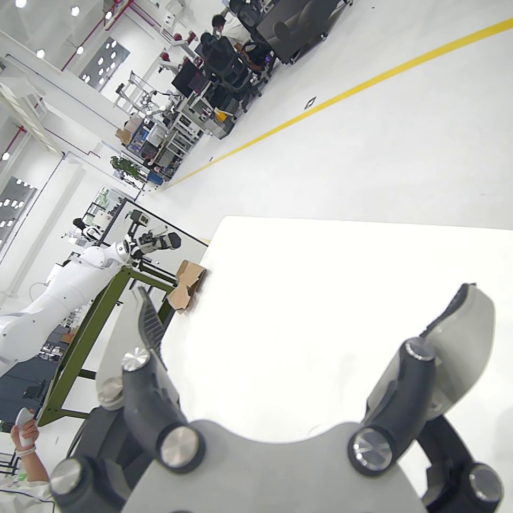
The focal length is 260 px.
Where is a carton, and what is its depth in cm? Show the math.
Pixel: (186, 291)
Endpoints: (175, 311), (196, 264)
Apparent size = √((196 − 175)² + (311 − 264)²) = 51 px
Physical size ≈ 15.6 cm
Depth = focal length × physical size / apparent size = 260 × 15.6 / 51 = 79.5 cm
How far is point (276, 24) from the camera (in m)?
2.530
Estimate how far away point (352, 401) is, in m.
0.297
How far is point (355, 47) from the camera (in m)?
2.302
